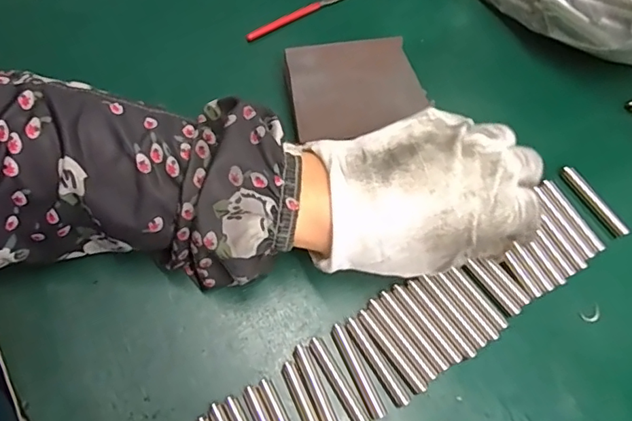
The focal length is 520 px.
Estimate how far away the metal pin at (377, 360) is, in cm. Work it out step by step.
Edges: (348, 319), (405, 405)
True size ≈ 5.3 cm
Size in pixels = sqrt((405 - 348)^2 + (405 - 319)^2) = 103 px
Depth = focal length * true size / size in pixels = 520 * 5.3 / 103 = 26.8 cm
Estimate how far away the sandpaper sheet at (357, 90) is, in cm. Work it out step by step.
Edges: (289, 98), (421, 85)
True size ≈ 8.0 cm
Size in pixels = sqrt((421 - 289)^2 + (98 - 85)^2) = 133 px
Depth = focal length * true size / size in pixels = 520 * 8.0 / 133 = 31.3 cm
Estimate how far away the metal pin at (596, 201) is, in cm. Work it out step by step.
Edges: (562, 167), (624, 236)
True size ≈ 5.5 cm
Size in pixels = sqrt((624 - 562)^2 + (236 - 167)^2) = 93 px
Depth = focal length * true size / size in pixels = 520 * 5.5 / 93 = 30.8 cm
